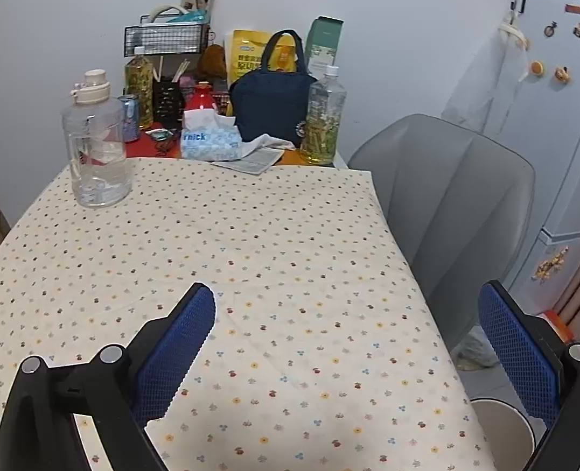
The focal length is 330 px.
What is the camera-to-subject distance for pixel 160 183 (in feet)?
2.00

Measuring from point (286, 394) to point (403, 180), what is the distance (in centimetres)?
61.5

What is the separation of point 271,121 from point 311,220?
338 mm

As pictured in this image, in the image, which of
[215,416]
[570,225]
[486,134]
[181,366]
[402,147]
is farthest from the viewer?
[486,134]

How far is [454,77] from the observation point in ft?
3.48

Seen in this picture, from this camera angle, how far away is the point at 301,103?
0.75 metres

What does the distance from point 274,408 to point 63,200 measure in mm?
520

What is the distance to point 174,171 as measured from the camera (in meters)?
0.65

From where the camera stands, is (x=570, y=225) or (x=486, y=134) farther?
(x=486, y=134)

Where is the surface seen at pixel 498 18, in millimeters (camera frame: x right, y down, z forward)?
(797, -843, 896)

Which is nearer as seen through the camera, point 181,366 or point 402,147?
point 181,366

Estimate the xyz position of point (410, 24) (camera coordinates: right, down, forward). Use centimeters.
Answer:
(40.3, -73.9, 93.5)

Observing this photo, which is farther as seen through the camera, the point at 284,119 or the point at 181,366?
the point at 284,119

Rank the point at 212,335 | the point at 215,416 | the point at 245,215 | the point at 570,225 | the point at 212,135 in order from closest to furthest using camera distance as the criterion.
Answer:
1. the point at 215,416
2. the point at 212,335
3. the point at 245,215
4. the point at 212,135
5. the point at 570,225

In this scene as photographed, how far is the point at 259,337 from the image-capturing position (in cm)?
36.6

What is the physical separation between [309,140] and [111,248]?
1.651ft

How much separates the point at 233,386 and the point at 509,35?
1.39 meters

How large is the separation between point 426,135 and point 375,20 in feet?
1.74

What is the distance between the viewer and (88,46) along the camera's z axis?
0.88 meters

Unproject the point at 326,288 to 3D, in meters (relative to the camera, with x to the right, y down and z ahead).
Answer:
(0.047, 0.072, 0.438)

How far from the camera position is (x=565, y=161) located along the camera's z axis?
787 mm

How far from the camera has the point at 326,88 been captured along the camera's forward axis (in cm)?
67.4

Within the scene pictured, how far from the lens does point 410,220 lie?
77.2 cm
